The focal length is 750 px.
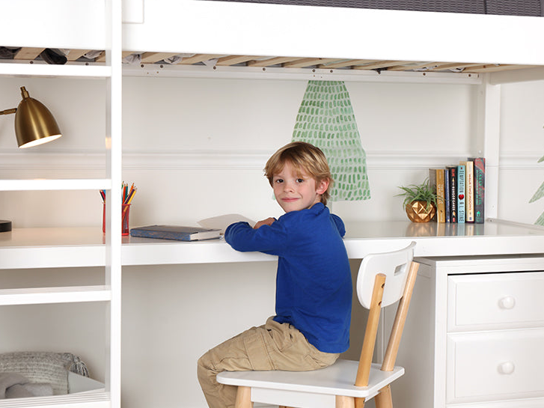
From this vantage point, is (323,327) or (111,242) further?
(323,327)

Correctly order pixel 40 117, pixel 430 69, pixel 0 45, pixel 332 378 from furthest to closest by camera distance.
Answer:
pixel 430 69, pixel 40 117, pixel 332 378, pixel 0 45

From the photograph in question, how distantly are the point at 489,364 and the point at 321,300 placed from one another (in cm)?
64

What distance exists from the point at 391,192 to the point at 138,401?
1.24 m

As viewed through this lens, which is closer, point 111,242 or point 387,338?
point 111,242

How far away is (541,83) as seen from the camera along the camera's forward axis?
122 inches

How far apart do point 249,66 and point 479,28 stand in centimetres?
99

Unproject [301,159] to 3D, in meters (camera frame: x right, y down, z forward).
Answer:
(0.08, -0.13, 2.15)

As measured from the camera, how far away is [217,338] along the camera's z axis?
2783 millimetres

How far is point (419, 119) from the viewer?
2936 mm

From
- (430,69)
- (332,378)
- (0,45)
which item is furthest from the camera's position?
(430,69)

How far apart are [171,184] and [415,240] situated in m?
0.91

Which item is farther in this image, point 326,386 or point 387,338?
point 387,338

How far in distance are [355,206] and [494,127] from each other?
635mm

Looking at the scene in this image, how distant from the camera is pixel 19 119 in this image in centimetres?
239

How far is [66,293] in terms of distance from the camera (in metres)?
1.66

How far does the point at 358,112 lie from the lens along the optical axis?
2.87 metres

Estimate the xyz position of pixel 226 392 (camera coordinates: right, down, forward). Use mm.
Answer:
(-126, 521, 2062)

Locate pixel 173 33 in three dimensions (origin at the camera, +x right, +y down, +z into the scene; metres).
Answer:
(-0.23, -0.40, 1.73)

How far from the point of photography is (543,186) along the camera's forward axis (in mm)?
3097

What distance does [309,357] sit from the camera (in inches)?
80.0

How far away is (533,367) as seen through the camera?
235 cm

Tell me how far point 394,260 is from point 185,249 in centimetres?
62
